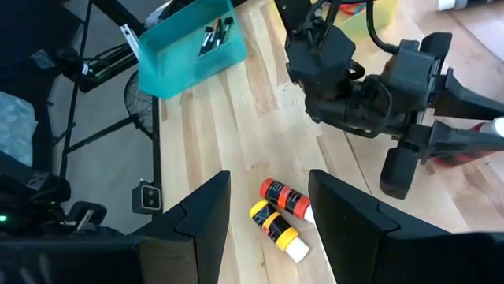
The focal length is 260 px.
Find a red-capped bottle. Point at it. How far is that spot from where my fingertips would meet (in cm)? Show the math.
Where the fingertips would meet: pixel (275, 184), depth ≈ 10.9 cm
Red-capped bottle: pixel (285, 198), depth ≈ 37.6 cm
Forward = object depth - fingertip depth = 37.6 - 10.9 = 26.7 cm
Right of the fingertips ≈ 4.1 cm
Down from the fingertips ≈ 6.6 cm
Distance = sqrt(forward^2 + right^2 + down^2) = sqrt(26.7^2 + 4.1^2 + 6.6^2) = 27.8 cm
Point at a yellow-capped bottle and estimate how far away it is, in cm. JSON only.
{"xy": [276, 229], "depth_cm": 36.5}
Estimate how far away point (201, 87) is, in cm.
58.5
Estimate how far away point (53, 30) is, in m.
2.839
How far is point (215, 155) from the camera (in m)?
0.497
